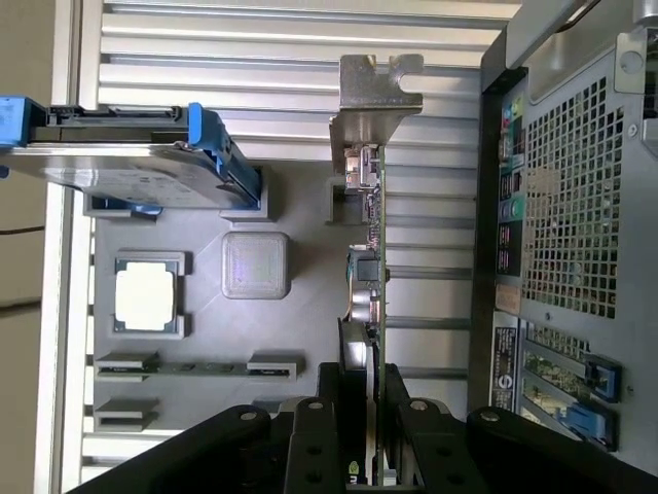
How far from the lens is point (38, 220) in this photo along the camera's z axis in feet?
3.73

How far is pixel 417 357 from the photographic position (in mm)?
317

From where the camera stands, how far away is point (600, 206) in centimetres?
18.4

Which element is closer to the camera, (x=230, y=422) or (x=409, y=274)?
(x=230, y=422)

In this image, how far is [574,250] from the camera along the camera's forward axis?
7.99 inches

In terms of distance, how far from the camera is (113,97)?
0.32 m

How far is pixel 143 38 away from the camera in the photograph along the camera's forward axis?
319 millimetres

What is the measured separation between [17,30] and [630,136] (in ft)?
4.82

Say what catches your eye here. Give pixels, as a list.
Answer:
- card (377, 262)

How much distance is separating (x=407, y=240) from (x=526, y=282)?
95 millimetres

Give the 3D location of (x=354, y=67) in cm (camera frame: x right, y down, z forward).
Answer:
(0.8, -5.7, 12.5)

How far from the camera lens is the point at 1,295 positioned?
113.6 cm

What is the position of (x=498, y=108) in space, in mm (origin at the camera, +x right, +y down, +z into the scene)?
(122, -103, 292)

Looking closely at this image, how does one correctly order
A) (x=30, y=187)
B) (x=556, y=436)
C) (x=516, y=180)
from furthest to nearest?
(x=30, y=187), (x=516, y=180), (x=556, y=436)

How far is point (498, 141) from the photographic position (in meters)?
0.29

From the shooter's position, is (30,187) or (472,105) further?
(30,187)

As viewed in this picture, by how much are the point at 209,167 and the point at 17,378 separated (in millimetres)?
1306

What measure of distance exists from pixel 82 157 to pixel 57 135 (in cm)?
1.2
